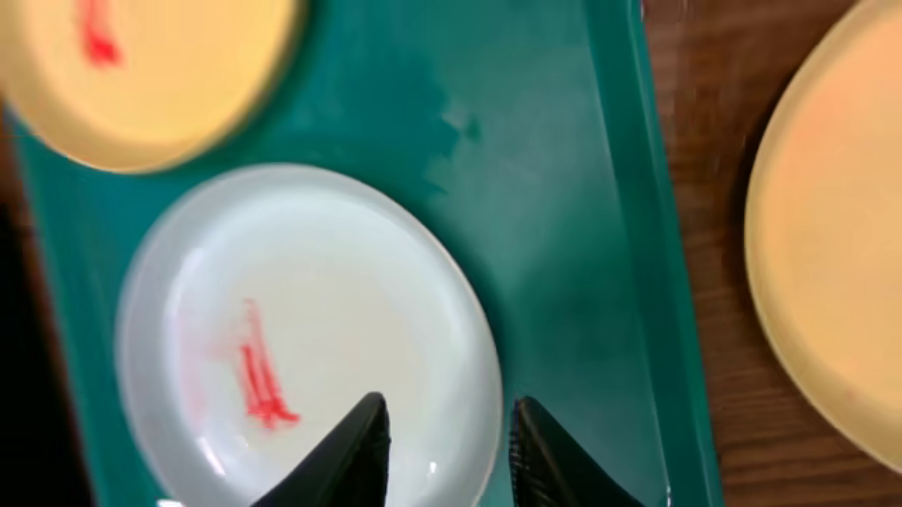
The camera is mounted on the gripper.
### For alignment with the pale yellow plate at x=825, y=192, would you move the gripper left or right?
right

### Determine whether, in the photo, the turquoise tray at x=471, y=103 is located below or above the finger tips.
above

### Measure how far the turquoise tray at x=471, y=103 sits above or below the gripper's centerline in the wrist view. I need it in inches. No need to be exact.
up: 2

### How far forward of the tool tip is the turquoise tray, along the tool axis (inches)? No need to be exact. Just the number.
5

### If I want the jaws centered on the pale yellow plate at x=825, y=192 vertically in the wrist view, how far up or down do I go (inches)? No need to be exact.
up: 1

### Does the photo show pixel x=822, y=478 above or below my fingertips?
below

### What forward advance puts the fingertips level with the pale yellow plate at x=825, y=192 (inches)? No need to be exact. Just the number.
3

